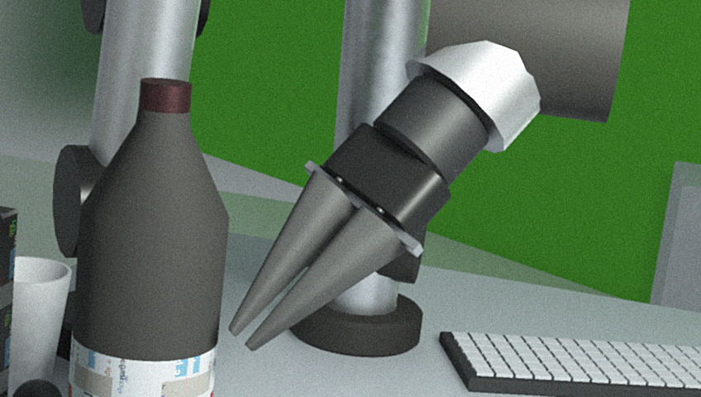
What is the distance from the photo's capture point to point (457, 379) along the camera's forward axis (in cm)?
114.8

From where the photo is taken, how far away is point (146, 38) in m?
1.002

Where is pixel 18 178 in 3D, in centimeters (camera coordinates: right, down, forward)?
(-149.1, -9.1, 537.4)

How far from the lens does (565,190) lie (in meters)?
4.762

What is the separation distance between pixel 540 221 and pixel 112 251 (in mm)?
4283

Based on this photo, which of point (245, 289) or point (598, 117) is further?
point (245, 289)

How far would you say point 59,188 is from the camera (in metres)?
1.097

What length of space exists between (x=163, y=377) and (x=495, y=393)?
0.500m

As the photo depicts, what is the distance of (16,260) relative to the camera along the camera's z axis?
1.047 meters

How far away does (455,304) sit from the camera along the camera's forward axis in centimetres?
137.7

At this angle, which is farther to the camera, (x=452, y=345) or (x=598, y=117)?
(x=452, y=345)

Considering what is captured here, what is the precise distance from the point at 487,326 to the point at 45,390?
549 mm

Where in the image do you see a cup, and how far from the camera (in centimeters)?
(36,317), 99.7 centimeters

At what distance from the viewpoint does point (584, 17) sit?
69.1 cm

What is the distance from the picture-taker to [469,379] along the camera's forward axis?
111.6 centimetres

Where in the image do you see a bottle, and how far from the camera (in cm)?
(150, 261), 67.5 cm

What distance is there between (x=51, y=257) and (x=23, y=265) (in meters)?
3.336

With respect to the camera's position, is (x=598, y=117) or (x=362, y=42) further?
(x=362, y=42)

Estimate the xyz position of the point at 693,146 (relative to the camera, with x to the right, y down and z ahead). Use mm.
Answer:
(1249, -188, 4351)
